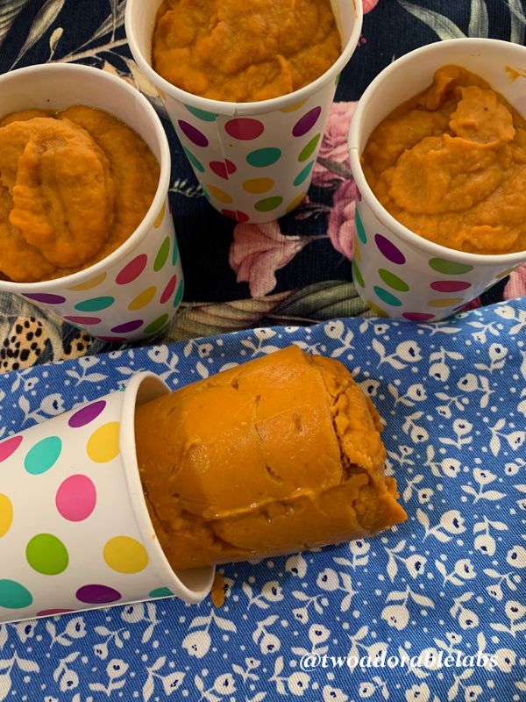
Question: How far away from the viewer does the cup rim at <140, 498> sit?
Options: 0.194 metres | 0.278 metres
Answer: 0.278 metres

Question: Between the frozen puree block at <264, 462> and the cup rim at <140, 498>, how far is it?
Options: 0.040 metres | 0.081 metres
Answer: 0.040 metres

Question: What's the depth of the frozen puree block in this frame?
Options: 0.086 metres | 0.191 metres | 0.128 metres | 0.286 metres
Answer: 0.286 metres

